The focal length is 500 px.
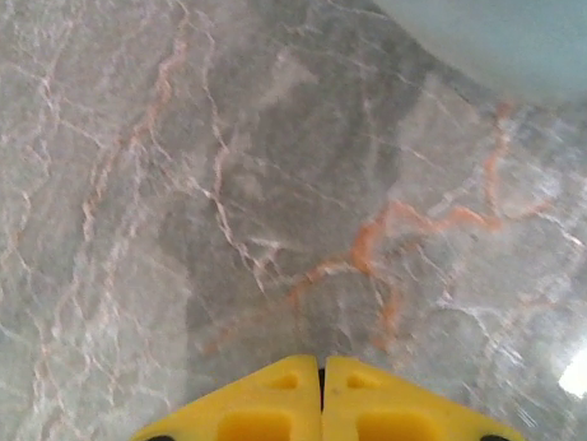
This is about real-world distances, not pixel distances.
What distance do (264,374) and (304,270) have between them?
2.3cm

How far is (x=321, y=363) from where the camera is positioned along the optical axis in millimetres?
103

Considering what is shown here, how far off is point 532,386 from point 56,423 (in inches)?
3.90

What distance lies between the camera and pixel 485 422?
0.07m

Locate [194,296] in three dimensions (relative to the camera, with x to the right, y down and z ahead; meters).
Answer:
(-0.020, 0.015, 0.102)

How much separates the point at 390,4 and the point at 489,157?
0.04m

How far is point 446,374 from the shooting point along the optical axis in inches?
4.01

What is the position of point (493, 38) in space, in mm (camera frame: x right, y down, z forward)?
(38, -34, 90)

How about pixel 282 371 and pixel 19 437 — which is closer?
pixel 282 371

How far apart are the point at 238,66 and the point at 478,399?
83 millimetres

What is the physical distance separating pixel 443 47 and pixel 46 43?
0.08 metres

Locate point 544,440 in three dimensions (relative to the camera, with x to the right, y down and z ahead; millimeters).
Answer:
(53, 46, 103)

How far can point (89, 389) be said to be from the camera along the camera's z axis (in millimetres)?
107

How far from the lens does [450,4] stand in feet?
0.29

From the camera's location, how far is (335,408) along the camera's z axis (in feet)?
0.23

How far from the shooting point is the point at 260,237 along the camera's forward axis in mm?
99

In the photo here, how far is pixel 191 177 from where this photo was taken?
98mm

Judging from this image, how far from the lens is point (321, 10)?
9.1 cm

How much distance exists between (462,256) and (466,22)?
4.5 centimetres
